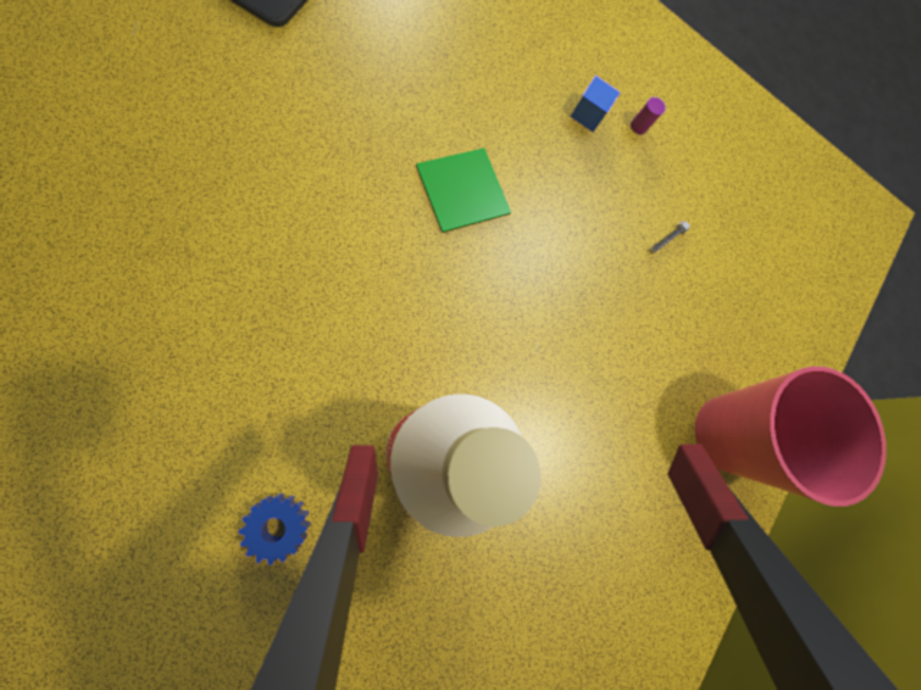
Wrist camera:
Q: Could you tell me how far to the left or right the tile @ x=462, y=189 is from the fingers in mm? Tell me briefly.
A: From here, 19 mm left.
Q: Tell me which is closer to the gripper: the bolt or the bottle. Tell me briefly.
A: That's the bottle.
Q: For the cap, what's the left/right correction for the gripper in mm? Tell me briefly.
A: 148 mm right or so.
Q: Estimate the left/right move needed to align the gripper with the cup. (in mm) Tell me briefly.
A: Should be 243 mm right.
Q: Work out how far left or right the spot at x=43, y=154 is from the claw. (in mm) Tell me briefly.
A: 314 mm left.
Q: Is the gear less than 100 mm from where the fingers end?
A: no
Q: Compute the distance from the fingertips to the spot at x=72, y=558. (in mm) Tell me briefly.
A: I'd put it at 292 mm.
